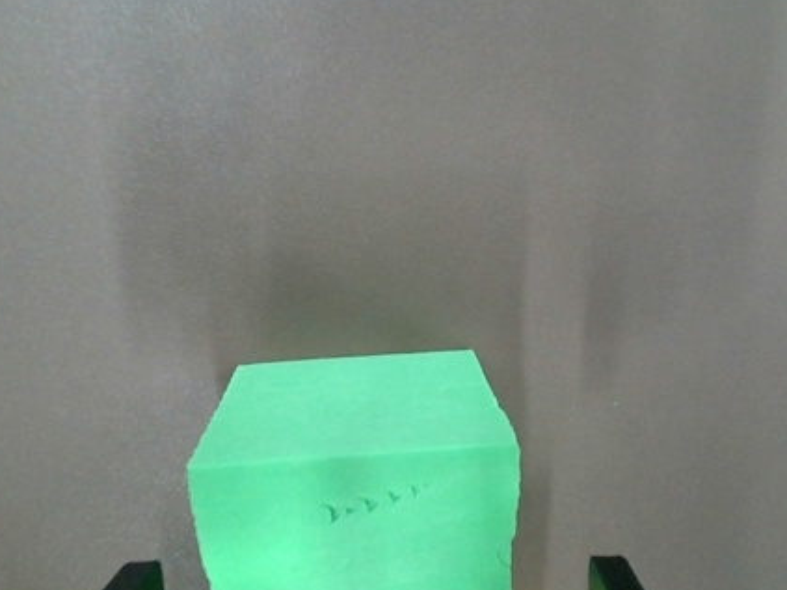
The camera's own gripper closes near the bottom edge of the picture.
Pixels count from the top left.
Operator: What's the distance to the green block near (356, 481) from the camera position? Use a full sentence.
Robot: The green block near (356, 481) has a depth from the camera of 127 mm.
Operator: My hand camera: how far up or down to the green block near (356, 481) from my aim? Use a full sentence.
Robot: Relative to where the jaws point in the wrist view, the green block near (356, 481) is 33 mm up.
